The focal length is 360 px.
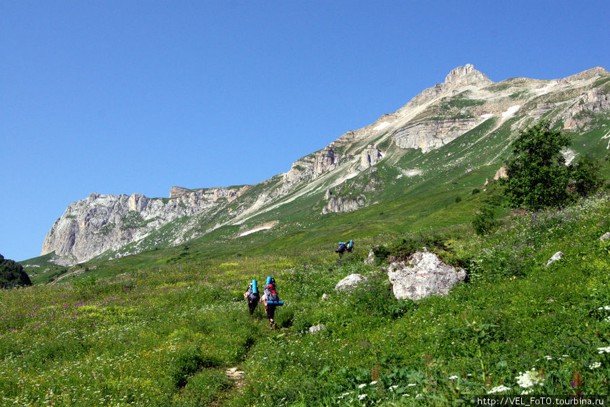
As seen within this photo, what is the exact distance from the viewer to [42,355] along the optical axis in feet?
44.6

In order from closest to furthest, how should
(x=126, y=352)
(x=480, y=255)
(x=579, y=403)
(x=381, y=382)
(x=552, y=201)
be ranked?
(x=579, y=403) → (x=381, y=382) → (x=126, y=352) → (x=480, y=255) → (x=552, y=201)

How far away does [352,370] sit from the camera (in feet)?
30.0

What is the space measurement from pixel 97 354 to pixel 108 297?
35.4ft

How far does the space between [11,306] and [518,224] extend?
2896cm

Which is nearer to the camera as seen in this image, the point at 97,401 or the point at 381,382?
the point at 381,382

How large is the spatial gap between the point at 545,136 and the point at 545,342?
31.4m

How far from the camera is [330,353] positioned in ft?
36.5

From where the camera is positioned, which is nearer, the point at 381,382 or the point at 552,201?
the point at 381,382

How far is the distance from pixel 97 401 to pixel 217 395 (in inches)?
123

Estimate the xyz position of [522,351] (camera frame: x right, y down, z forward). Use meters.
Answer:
(4.99, 3.39, 8.26)

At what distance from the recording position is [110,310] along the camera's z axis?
19.7 meters

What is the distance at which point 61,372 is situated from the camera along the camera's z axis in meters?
11.5

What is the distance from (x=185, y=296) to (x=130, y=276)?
34.6 ft

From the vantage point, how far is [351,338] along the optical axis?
12.4m

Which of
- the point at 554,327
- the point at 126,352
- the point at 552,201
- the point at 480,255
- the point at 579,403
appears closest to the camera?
the point at 579,403

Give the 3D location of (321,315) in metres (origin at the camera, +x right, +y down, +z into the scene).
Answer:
(0.70, 4.69, 15.10)

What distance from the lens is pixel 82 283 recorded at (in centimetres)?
2550

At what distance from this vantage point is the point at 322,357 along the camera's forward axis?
10.7 meters

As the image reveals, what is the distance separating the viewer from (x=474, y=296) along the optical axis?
42.2 feet

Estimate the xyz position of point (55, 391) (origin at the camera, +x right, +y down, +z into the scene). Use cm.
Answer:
(-713, 537, 1025)

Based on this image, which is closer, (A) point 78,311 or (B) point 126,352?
(B) point 126,352

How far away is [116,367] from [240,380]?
13.5ft
